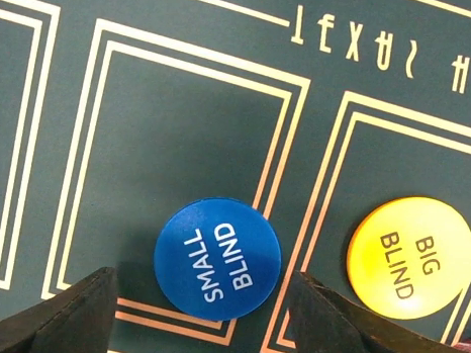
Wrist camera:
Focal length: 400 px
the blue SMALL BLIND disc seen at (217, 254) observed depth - 15.1 cm
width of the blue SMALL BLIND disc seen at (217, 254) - 4.8 cm
